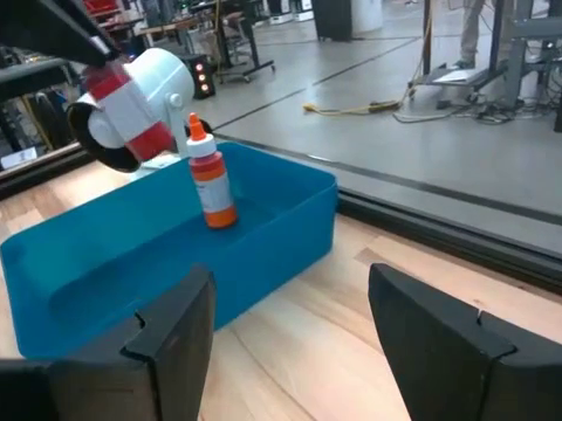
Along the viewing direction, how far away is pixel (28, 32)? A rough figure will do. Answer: Around 24 cm
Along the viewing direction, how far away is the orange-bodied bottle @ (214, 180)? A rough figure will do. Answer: Around 38 cm
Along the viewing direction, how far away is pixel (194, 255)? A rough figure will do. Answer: Around 37 cm
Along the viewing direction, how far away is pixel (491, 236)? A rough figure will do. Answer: Around 31 cm
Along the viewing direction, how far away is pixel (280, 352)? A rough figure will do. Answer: Around 26 cm
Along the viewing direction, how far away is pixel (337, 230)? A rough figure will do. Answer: Around 37 cm
